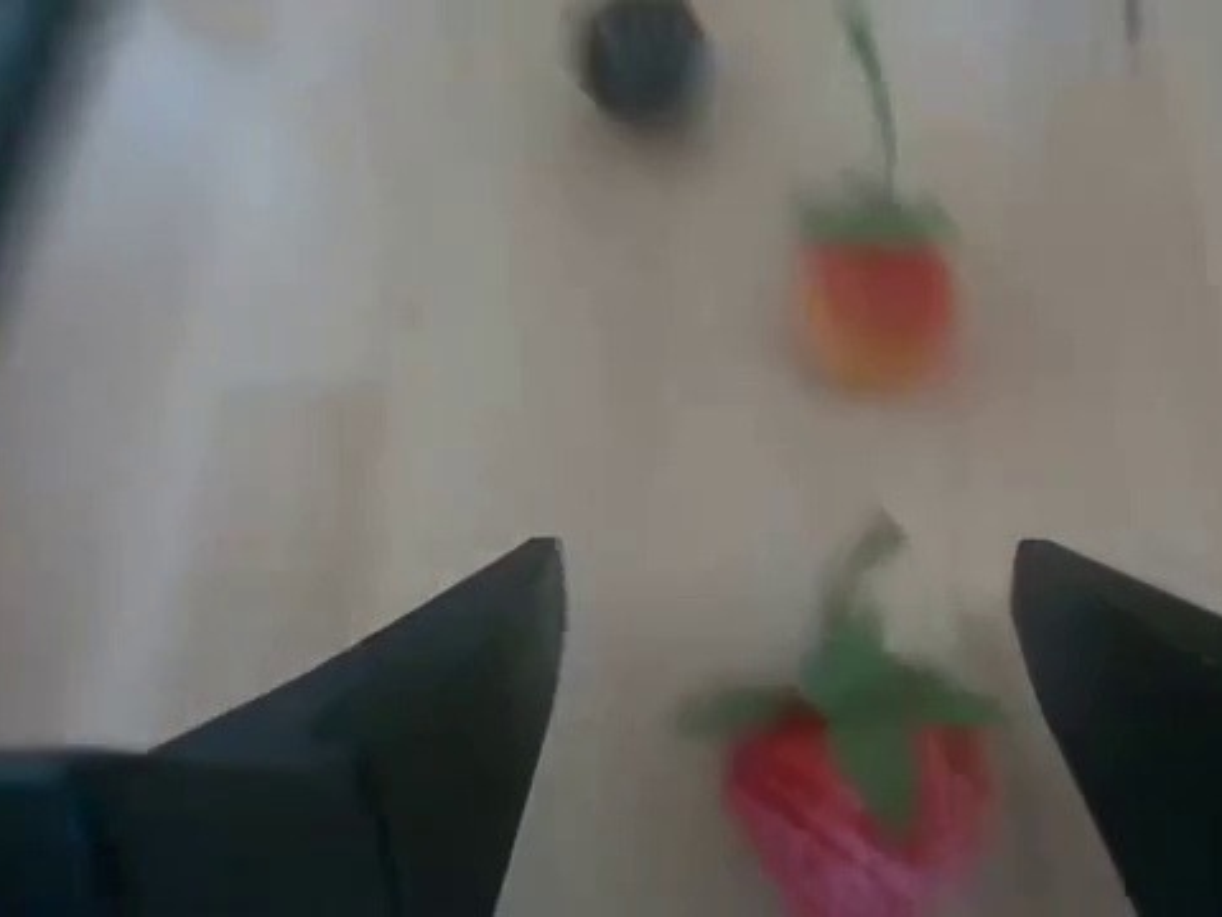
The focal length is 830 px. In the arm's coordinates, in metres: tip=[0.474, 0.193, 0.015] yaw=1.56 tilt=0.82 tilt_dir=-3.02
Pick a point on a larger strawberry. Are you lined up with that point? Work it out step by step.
Larger strawberry: at (859, 762)
Where the gripper would land if lowered straight down: (803, 626)
Offset right in the image ≈ 0.006 m
Offset up in the image ≈ -0.020 m
Image right, in the arm's axes = (cos(yaw), sin(yaw)) = (cos(1.56), sin(1.56)) = (0.011, 1.000)
Image up, in the arm's axes = (-sin(yaw), cos(yaw)) = (-1.000, 0.011)
Move = offset right × image right + offset up × image up = 0.006 × (0.011, 1.000) + (-0.020) × (-1.000, 0.011) = (0.020, 0.006) m
Goal = tip + move = (0.474, 0.193) + (0.020, 0.006) = (0.494, 0.199) m
Distance to move = √(0.020² + 0.006²) = 0.021 m
Lined up (within 0.02 m)? 0.021 ≥ 0.02, so no
